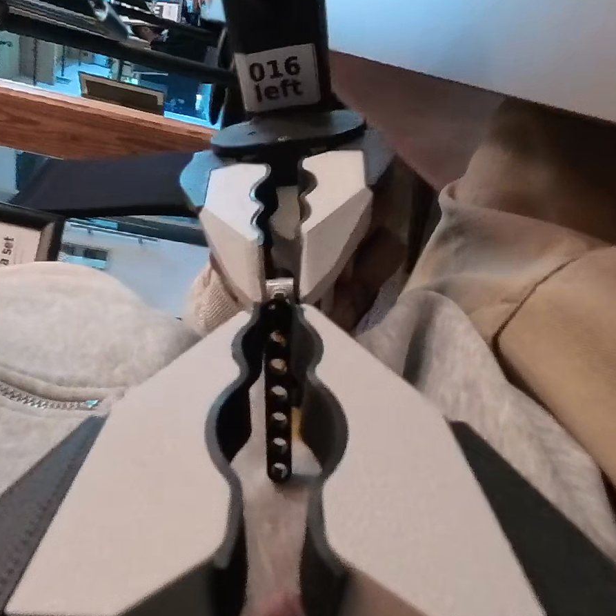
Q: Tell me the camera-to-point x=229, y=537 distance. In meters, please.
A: ~0.070 meters.
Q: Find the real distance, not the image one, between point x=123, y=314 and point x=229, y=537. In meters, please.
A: ~0.243 meters.
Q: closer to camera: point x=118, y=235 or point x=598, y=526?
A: Point x=598, y=526.
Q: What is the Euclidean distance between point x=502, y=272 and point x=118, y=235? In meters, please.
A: ~4.602 meters.
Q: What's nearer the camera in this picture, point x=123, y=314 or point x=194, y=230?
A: Point x=123, y=314.
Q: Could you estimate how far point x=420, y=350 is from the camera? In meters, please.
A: ~0.215 meters.
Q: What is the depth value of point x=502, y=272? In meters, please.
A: ~0.232 meters.
